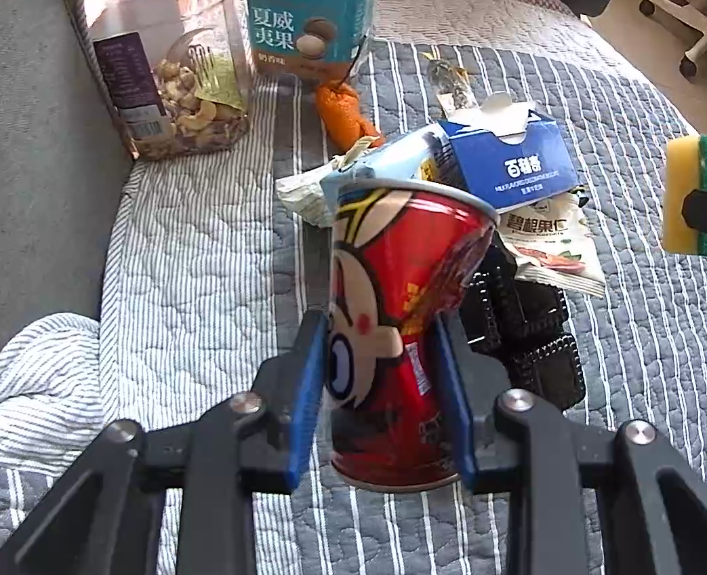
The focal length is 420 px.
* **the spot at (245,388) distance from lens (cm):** 24
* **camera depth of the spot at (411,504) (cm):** 23
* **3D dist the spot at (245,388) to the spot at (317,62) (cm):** 24
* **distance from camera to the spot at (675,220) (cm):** 15
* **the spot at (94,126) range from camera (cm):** 20
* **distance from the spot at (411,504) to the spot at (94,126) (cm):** 30
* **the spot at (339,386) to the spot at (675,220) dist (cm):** 17
